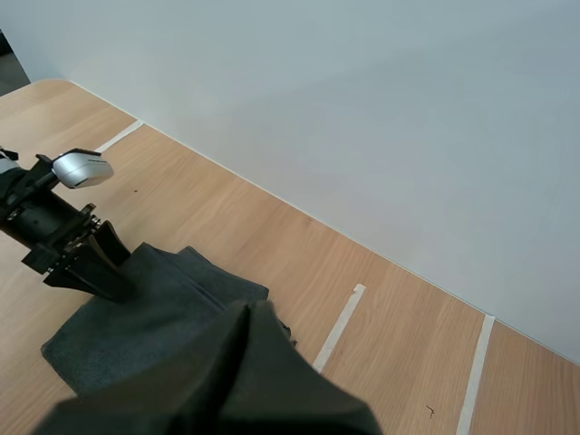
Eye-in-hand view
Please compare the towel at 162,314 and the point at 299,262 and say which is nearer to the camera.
The towel at 162,314
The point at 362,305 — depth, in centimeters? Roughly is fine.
45 cm
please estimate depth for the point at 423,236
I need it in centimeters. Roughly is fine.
43 cm
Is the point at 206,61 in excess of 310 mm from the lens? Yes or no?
Yes
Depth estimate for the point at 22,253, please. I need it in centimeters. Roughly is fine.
43 cm
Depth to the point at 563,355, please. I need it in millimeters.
435 mm
